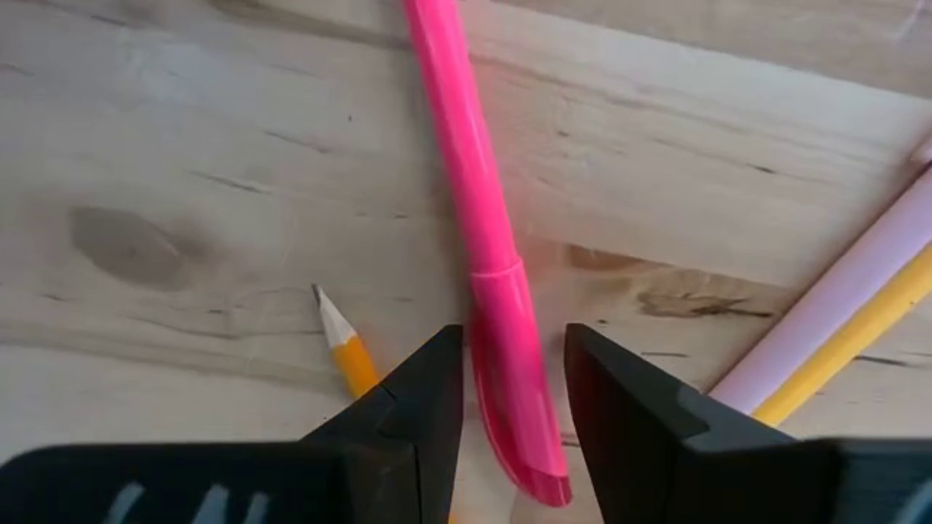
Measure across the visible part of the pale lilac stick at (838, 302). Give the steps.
True size ≈ 1.1 cm
Edges: (818, 282), (851, 315)
Apparent size = √((851 - 818)² + (315 - 282)²) = 47 px
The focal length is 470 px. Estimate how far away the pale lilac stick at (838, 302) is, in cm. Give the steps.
Distance from the camera = focal length · true size / apparent size = 470 · 1.1 / 47 = 11.0 cm
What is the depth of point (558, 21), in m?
0.092
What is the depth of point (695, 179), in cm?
10.0
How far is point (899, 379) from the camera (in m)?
0.113
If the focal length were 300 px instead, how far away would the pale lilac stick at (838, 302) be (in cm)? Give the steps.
Distance from the camera = focal length · true size / apparent size = 300 · 1.1 / 47 = 7.0 cm
